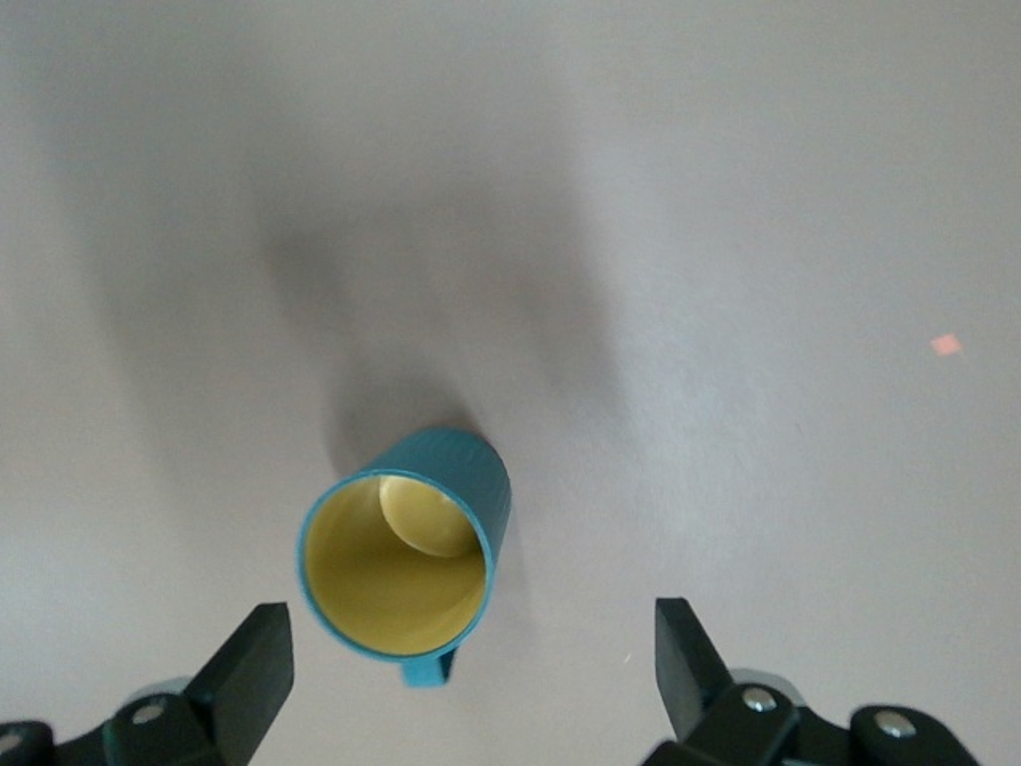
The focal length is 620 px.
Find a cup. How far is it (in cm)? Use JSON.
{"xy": [399, 543], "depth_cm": 32.2}
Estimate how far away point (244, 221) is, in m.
0.319
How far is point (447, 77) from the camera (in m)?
0.298
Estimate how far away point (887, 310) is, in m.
0.290
